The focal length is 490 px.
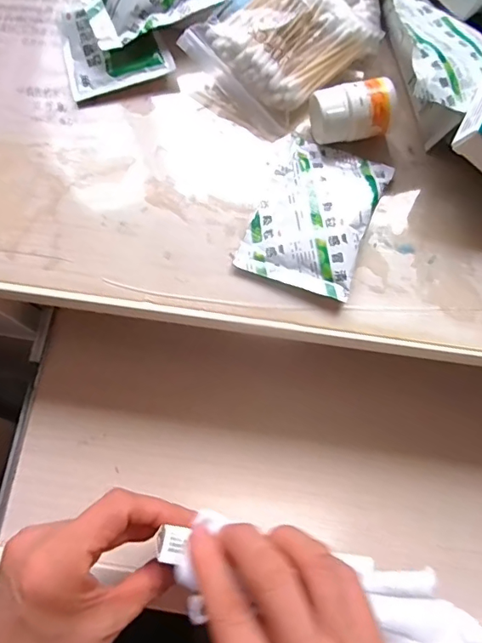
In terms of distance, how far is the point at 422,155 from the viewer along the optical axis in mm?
310

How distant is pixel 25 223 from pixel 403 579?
295mm

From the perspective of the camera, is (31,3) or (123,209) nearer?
(123,209)

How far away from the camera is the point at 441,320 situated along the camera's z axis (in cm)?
27.9

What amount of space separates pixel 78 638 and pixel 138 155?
27.1 cm

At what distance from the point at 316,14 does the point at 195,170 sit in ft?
0.40

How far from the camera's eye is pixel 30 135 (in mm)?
325

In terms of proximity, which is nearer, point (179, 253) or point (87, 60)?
point (179, 253)

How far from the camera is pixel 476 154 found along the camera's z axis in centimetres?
25.9

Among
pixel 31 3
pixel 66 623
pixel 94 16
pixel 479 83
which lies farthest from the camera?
pixel 31 3

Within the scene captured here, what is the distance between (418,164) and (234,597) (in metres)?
0.27

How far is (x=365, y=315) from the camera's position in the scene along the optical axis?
0.923 ft

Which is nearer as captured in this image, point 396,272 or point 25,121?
point 396,272

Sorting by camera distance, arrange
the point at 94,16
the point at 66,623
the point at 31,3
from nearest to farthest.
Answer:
the point at 66,623
the point at 94,16
the point at 31,3

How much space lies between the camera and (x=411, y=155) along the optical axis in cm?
31.0

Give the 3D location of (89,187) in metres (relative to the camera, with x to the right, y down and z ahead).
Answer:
(-0.096, -0.086, 0.312)

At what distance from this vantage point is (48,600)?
22.3cm

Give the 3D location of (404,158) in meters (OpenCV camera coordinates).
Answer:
(0.105, -0.105, 0.310)

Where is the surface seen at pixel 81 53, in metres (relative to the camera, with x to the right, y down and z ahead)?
(-0.113, -0.189, 0.342)

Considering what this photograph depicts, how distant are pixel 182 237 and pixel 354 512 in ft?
0.73

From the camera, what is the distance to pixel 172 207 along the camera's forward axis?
30.8 centimetres

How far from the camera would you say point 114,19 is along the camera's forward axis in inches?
12.55

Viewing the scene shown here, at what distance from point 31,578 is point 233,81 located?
0.30 meters
